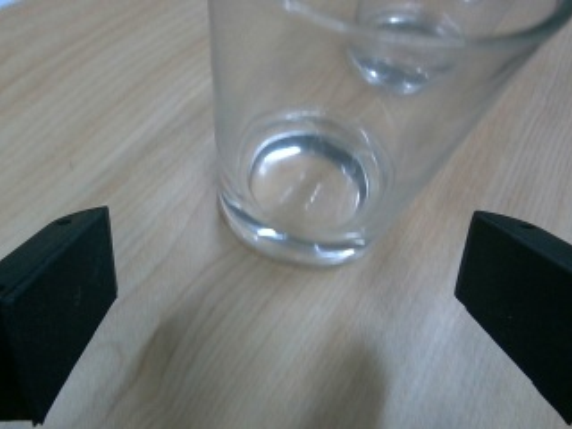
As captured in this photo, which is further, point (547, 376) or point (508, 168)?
point (508, 168)

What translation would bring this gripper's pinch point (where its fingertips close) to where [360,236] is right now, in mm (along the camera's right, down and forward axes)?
(26, 0, 22)

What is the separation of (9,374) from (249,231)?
0.277 feet

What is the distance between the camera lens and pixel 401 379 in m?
0.118

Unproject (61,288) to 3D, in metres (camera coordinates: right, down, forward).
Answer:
(-0.042, 0.014, 0.068)

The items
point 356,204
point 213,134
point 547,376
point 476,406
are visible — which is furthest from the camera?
point 213,134

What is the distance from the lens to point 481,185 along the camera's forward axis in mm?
167

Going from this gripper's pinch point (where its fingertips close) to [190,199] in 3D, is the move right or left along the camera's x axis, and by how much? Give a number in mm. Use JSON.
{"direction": "left", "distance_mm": 34}

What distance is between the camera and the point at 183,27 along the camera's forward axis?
200 millimetres

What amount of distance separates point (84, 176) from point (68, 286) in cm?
8.1

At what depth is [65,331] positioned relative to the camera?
7.0 cm

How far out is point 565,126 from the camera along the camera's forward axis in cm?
19.8

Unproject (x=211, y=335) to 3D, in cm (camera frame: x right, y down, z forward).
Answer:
(-2.2, 3.6, 11.5)

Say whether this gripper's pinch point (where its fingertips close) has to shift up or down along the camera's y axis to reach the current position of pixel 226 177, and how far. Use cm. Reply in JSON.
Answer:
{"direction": "up", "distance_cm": 2.1}

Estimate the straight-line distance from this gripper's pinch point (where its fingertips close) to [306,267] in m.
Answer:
0.023

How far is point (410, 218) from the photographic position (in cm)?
15.2

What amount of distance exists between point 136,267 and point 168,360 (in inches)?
1.26

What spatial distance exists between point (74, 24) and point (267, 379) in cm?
19.4

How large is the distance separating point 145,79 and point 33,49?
0.058m

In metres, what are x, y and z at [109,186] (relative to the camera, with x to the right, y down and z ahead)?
(-0.065, -0.010, 0.138)

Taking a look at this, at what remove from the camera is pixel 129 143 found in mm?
151

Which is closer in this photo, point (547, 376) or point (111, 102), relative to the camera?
point (547, 376)

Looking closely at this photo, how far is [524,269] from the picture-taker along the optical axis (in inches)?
3.12

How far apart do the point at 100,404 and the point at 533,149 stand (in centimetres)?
19.9

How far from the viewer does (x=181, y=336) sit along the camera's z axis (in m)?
0.113

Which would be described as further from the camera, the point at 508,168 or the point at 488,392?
the point at 508,168

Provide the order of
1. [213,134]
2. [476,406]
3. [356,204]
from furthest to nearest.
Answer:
[213,134] → [356,204] → [476,406]
